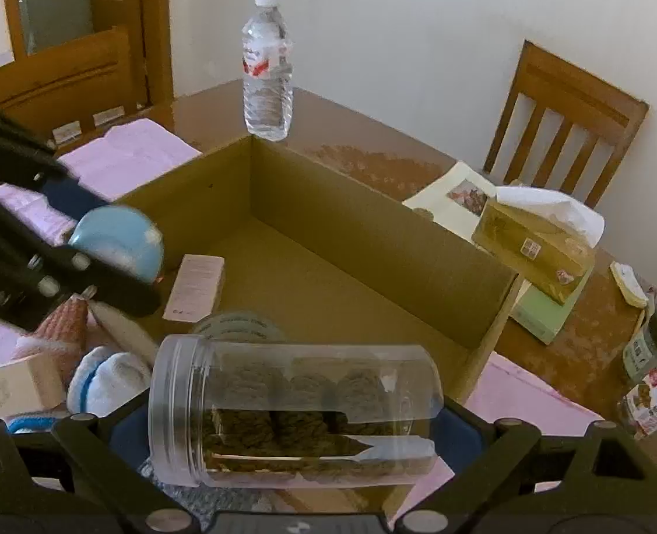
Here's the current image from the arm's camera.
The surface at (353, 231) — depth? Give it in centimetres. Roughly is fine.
40

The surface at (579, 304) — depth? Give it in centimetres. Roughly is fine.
47

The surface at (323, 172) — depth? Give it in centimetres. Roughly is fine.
39

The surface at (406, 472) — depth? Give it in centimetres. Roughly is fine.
11

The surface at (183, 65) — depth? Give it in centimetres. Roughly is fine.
209

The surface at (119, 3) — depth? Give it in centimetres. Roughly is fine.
191

